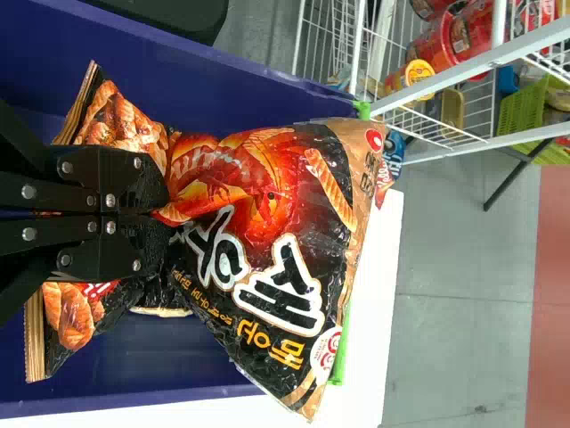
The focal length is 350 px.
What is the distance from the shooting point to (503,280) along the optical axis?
39.9cm

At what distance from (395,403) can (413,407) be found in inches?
0.94

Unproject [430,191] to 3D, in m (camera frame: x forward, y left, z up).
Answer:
(0.351, -0.142, 0.021)

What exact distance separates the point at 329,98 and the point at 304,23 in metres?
0.19

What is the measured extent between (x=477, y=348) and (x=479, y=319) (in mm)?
31

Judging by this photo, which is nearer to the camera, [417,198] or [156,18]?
[156,18]

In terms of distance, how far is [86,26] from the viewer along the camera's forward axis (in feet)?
0.31

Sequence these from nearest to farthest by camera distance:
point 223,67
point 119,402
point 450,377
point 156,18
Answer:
1. point 119,402
2. point 223,67
3. point 156,18
4. point 450,377

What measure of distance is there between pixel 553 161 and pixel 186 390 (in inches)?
17.71

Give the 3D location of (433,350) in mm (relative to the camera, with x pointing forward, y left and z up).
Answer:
(350, -145, -140)

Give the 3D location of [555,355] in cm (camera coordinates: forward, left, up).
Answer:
(44.1, -33.8, -18.2)

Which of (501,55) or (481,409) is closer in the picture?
(501,55)

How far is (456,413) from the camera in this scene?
362 mm

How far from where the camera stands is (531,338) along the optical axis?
42.0 centimetres

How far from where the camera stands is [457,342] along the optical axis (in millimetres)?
365

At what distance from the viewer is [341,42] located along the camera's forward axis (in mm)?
277

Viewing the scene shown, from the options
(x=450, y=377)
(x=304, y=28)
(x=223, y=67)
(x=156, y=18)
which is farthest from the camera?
(x=450, y=377)

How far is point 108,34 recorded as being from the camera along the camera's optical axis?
9.9 centimetres

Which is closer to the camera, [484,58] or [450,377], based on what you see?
[484,58]

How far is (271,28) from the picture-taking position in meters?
0.28

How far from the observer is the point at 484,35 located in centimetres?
16.1

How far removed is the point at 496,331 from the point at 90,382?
1.392 feet

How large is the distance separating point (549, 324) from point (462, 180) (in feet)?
0.77
